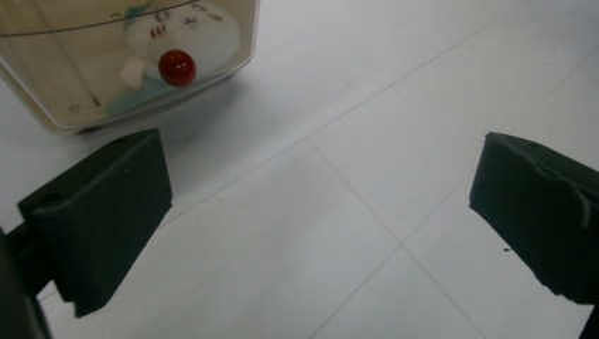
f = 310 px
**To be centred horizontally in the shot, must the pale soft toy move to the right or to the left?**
Right.

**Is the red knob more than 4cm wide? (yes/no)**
No.

